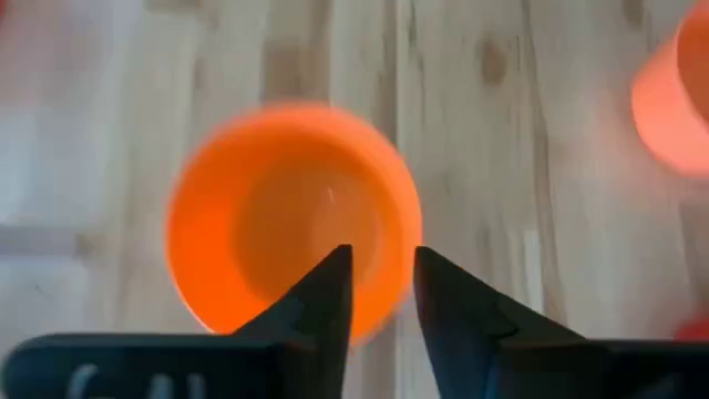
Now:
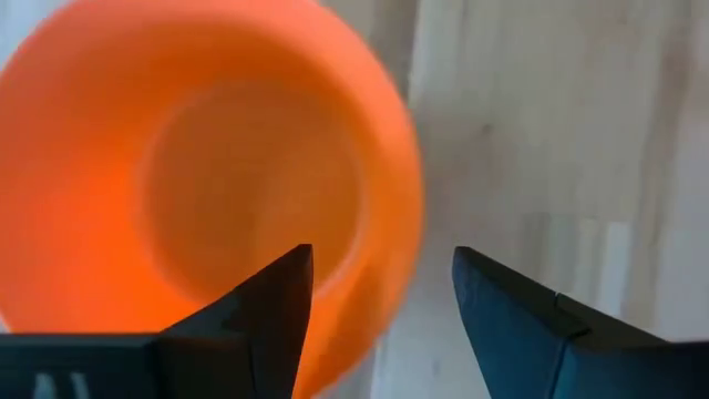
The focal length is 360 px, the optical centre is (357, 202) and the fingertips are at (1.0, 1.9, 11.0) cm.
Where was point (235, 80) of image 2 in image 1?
[295, 159]
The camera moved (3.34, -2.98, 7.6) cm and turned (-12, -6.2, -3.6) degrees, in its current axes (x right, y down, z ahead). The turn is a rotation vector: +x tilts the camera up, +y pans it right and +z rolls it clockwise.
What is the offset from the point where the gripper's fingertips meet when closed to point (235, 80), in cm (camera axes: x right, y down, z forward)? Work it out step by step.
Same point in image 1: (295, 159)
Lens distortion: small
Without the rotation = (295, 159) rotated by (12, 6.2, 3.6) degrees = (338, 78)
Shift in x = 338 − 235 = 103 px
Pixels from centre = 338 − 357 = -19 px
Depth = (focal length × move right − pixels from centre × move ahead) ÷ shift = (360 × 3.34 − (-19) × 7.6) ÷ 103 = (1202.4 − (-144.4)) ÷ 103 = 1346.8 ÷ 103 = 13.1 cm
Right of the camera = (x − centre x) × depth ÷ focal length = (235 − 357) × 13.1 ÷ 360 = -4.4 cm
Down from the camera = (y − centre y) × depth ÷ focal length = (80 − 202) × 13.1 ÷ 360 = -4.4 cm
Offset = (right, down, depth) − fingertips = (-4.4, -4.4, 13.1) − (1.0, 1.9, 11.0) = (-5.4, -6.3, 2.1) cm
Is that point where the fingertips would close? no
